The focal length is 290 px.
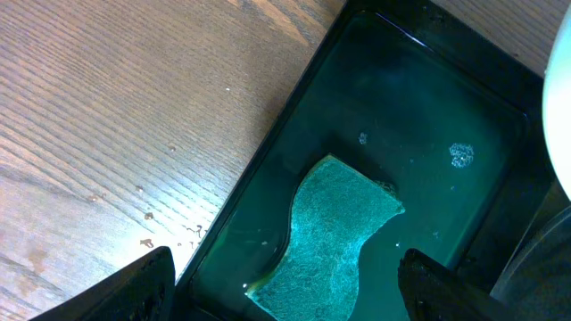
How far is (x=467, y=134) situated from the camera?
0.235 m

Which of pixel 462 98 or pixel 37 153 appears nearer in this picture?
pixel 37 153

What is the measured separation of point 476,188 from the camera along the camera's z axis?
23.7 centimetres

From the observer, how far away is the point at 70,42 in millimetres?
208

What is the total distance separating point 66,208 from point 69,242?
0.083ft

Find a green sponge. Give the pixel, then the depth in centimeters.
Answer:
(330, 236), 19.9 centimeters

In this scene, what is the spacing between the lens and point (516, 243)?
20.2 centimetres

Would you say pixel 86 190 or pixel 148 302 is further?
pixel 86 190

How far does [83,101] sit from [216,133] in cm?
9.9

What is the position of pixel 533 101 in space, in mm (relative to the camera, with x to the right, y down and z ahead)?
(188, -46, 220)

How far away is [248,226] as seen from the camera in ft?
0.721

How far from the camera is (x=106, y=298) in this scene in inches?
2.43

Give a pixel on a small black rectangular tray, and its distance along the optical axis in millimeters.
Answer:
(267, 169), 220 millimeters

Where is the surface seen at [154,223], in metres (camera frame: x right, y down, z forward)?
(-0.100, 0.047, 0.217)

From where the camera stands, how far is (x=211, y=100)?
0.219 meters

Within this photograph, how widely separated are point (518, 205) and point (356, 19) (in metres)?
0.188

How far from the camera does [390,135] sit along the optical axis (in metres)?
0.229

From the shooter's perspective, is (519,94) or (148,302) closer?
(148,302)

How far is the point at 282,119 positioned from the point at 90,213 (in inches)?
6.23
